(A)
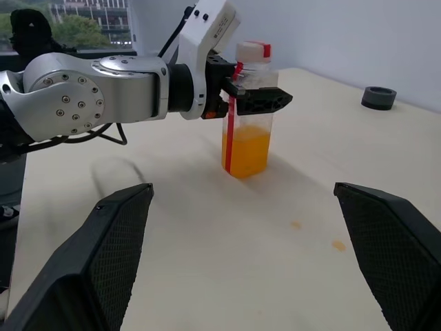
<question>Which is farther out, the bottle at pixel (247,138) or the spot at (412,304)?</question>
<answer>Probably the bottle at pixel (247,138).</answer>
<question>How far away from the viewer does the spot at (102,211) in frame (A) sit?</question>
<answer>I'd estimate 2.9 inches.</answer>
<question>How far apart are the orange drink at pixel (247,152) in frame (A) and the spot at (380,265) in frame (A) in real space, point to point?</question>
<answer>They're about 10.4 inches apart.</answer>
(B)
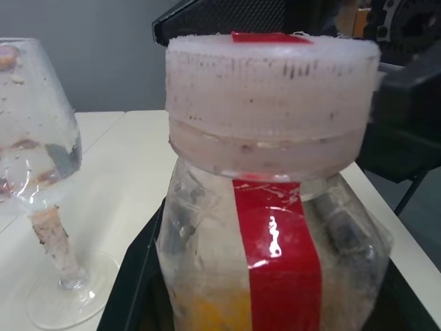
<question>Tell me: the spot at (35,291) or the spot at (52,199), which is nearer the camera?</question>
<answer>The spot at (52,199) is the nearer one.</answer>
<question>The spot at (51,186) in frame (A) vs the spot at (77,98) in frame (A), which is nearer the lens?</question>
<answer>the spot at (77,98) in frame (A)</answer>
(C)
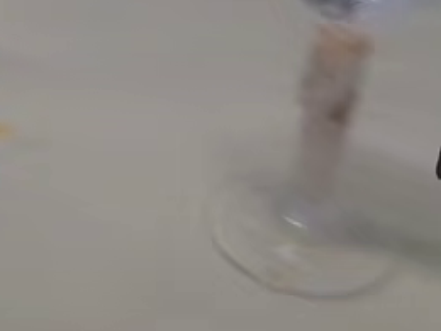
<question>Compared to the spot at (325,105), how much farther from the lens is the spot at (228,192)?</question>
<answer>2.2 inches.</answer>
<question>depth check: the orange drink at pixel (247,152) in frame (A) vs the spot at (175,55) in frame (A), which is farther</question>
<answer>The orange drink at pixel (247,152) in frame (A) is further away.</answer>
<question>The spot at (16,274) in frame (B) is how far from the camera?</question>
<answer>About 9.3 inches.</answer>
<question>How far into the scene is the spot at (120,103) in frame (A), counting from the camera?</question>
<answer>That's 9.6 inches.</answer>
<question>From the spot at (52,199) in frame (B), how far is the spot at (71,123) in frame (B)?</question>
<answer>It comes to 2.0 inches.</answer>
